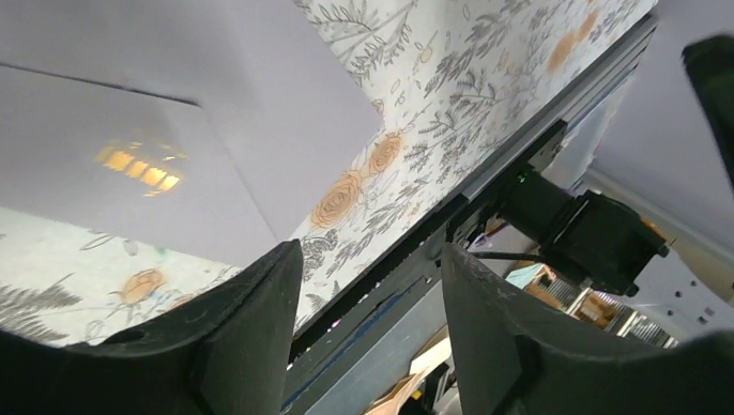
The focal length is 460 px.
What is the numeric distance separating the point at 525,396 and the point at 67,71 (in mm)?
142

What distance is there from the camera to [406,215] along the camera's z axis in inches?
14.40

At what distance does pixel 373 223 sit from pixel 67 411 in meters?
0.29

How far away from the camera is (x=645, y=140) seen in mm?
702

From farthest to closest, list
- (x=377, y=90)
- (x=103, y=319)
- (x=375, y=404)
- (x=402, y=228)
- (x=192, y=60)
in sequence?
(x=375, y=404), (x=402, y=228), (x=377, y=90), (x=103, y=319), (x=192, y=60)

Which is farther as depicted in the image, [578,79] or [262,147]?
[578,79]

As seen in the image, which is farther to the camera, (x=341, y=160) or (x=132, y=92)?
(x=341, y=160)

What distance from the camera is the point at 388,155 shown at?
0.29 metres

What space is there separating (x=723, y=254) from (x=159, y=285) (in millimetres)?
850

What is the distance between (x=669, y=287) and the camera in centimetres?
40.8

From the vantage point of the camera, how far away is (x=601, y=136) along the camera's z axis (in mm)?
724

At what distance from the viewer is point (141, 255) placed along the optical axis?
0.19m

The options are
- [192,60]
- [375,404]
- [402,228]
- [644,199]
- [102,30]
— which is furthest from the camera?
[644,199]

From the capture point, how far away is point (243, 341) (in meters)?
0.08

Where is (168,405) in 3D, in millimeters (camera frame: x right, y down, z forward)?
(-24, 24, 56)

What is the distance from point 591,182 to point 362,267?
2.006 feet

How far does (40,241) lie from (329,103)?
0.13 meters

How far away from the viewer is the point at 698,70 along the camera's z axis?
144 millimetres

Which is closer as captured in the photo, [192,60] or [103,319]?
[192,60]

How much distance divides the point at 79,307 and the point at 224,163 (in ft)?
0.27

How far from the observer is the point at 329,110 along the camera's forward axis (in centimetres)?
22.2

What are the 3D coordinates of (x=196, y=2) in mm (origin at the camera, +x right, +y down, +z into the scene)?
(-54, -65, 144)

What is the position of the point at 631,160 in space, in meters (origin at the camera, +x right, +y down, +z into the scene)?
(0.437, -0.077, 0.746)
